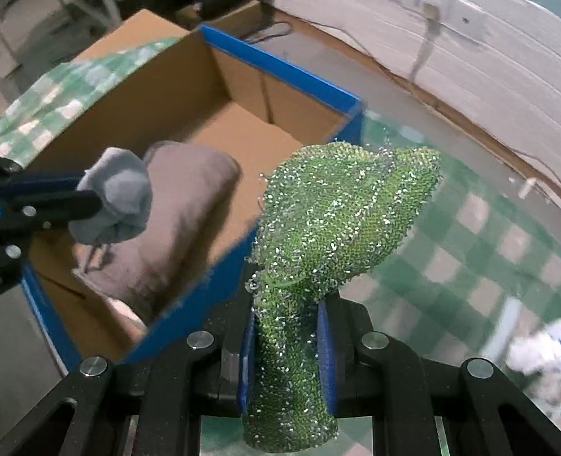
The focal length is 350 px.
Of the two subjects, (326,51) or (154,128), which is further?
(326,51)

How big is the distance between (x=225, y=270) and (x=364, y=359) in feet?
0.535

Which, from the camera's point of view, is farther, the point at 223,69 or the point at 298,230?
the point at 223,69

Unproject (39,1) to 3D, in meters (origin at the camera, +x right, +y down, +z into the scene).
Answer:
(-1.573, -1.379, 1.474)

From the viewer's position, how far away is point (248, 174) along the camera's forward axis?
1.238 ft

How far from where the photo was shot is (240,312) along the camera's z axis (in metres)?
0.094

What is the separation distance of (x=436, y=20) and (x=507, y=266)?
0.618 metres

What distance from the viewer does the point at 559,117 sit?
54.7 centimetres

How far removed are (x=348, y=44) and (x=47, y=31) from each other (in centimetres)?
147.7

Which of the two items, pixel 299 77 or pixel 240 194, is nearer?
pixel 299 77

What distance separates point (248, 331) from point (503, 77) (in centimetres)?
79.9

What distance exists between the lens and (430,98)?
822mm

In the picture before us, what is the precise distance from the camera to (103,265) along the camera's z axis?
28.1cm

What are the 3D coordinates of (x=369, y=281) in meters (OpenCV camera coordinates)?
(0.080, 0.050, 0.308)

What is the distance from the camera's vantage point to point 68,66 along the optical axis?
18.46 inches

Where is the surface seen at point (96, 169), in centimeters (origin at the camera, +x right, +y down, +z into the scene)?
(-10.6, -3.1, 17.8)

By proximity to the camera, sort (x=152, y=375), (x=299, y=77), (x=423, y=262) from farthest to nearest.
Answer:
(x=423, y=262) → (x=299, y=77) → (x=152, y=375)

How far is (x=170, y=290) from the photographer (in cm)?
32.4

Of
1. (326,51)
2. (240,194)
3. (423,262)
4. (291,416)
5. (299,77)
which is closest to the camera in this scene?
(291,416)

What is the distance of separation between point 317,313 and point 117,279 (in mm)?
232

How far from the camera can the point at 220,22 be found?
92.1 centimetres

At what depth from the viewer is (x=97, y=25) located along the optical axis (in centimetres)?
112.9
